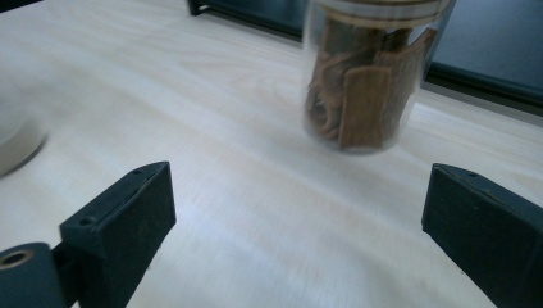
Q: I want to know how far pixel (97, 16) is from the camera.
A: 31.8 centimeters.
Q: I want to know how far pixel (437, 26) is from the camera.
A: 11.6 centimeters.
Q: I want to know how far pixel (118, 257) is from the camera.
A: 6.3 centimeters.
